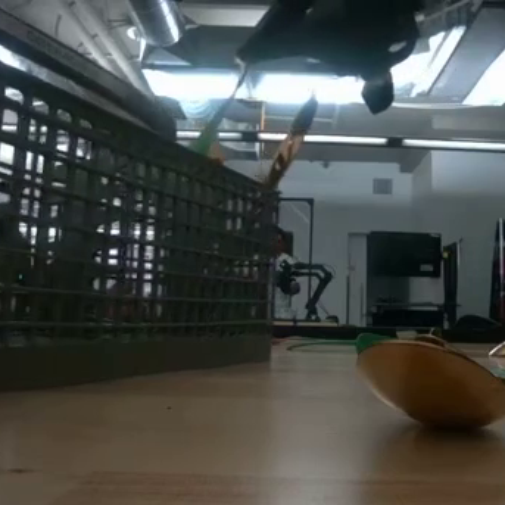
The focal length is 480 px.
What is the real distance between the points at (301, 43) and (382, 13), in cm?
7.9
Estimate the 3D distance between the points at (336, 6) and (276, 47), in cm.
10.3
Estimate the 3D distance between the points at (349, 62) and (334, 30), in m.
0.024
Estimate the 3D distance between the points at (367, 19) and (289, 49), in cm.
9.6
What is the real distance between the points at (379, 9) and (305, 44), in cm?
7.6
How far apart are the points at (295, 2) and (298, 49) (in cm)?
4.1
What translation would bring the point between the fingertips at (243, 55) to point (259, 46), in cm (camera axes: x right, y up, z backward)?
1.5, 0.0, 1.6
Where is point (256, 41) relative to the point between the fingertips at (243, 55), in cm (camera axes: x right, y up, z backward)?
1.3, 0.2, 1.9
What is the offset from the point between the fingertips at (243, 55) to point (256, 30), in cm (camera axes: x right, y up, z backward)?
1.3, 1.1, 2.0
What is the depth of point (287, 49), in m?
0.381
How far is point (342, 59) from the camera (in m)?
0.315
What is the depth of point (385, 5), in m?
0.317
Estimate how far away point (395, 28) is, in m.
0.328
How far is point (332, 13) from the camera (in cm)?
29.2
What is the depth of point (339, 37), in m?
0.302
